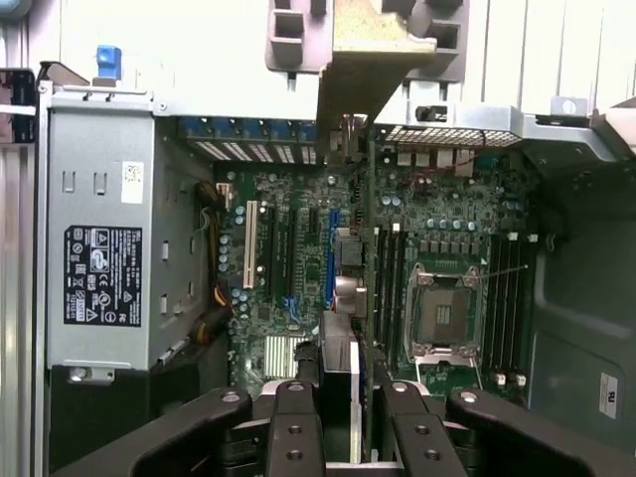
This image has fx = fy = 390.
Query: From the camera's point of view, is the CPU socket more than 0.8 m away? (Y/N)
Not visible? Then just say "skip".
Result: N
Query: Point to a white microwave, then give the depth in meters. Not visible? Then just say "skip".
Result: skip
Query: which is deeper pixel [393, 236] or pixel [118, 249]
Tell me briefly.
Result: pixel [393, 236]
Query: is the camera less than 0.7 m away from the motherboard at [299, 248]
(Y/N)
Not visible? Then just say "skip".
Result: Y
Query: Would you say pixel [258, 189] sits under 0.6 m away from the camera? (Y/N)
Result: Y
